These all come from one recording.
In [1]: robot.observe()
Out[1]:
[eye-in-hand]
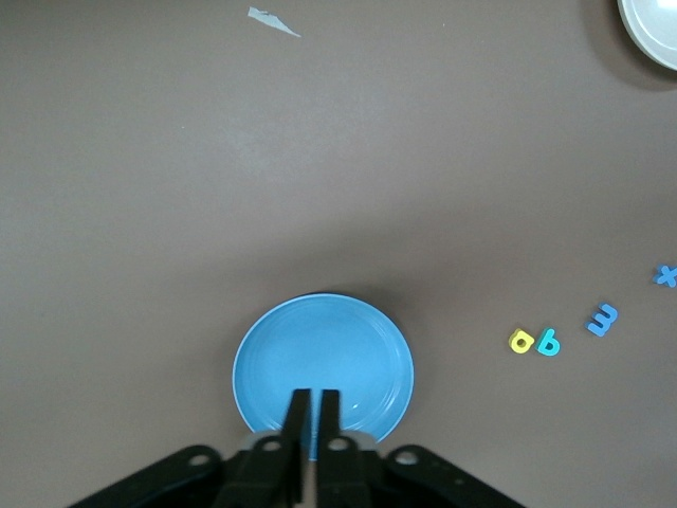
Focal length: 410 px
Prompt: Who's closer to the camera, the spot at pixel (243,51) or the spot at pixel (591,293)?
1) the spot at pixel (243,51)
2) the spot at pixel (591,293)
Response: 1) the spot at pixel (243,51)

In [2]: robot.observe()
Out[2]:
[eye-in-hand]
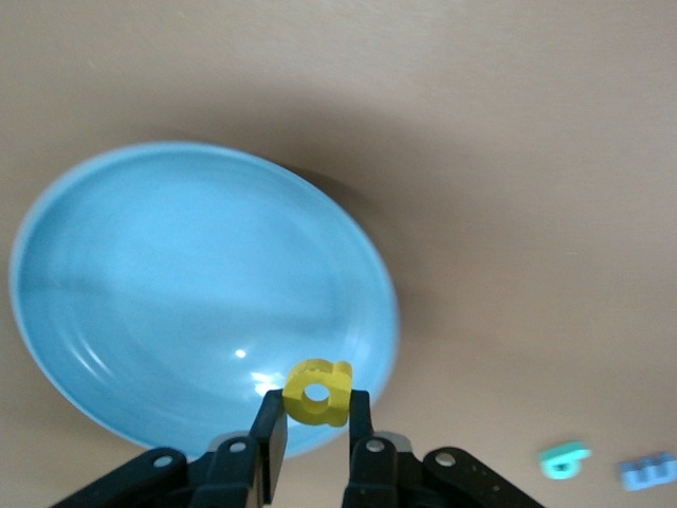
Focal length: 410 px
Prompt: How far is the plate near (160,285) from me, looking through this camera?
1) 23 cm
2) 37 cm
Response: 1) 23 cm

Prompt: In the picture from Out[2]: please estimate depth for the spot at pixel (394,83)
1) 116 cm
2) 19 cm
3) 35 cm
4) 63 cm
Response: 2) 19 cm

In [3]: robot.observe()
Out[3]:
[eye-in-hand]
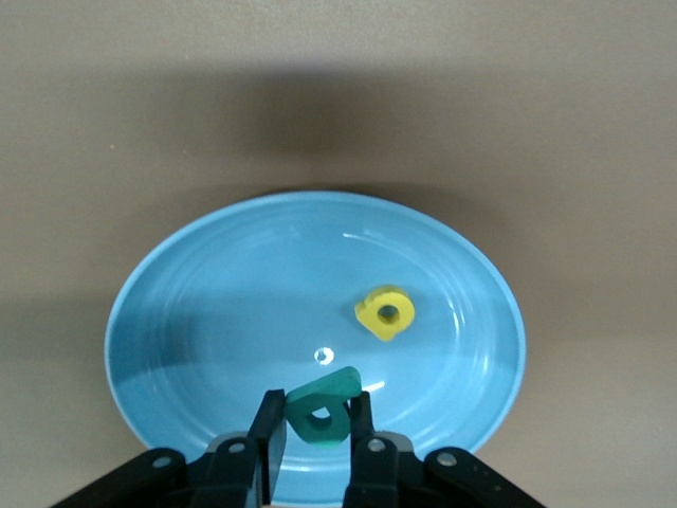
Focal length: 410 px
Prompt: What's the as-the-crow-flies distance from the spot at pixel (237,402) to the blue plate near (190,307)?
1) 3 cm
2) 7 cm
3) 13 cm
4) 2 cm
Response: 2) 7 cm

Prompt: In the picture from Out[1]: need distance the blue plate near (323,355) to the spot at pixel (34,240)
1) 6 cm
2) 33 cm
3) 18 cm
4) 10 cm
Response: 2) 33 cm

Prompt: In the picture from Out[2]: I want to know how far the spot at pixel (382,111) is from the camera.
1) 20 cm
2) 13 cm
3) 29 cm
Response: 1) 20 cm

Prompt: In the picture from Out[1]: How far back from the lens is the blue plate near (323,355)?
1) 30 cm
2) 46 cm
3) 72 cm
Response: 2) 46 cm

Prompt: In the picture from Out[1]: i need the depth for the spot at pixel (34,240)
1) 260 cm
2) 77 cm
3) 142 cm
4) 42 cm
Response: 4) 42 cm

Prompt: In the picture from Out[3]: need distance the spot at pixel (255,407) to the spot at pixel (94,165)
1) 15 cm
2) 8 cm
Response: 1) 15 cm

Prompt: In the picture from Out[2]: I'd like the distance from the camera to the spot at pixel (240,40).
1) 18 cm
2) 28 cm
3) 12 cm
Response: 1) 18 cm

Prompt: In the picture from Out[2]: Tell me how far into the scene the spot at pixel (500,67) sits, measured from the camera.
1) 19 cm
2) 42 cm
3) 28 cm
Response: 1) 19 cm

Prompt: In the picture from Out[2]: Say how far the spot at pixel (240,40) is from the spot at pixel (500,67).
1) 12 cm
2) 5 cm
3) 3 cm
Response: 1) 12 cm

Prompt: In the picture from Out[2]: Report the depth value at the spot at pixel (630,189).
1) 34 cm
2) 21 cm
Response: 2) 21 cm

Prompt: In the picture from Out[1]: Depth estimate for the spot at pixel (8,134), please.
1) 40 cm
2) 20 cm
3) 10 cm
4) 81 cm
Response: 1) 40 cm

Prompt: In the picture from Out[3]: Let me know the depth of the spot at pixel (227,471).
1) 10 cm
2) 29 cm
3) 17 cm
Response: 1) 10 cm

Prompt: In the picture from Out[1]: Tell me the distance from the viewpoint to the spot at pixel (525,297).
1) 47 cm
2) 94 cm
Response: 1) 47 cm

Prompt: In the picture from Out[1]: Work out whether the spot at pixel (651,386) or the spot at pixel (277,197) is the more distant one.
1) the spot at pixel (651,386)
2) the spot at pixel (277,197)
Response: 1) the spot at pixel (651,386)

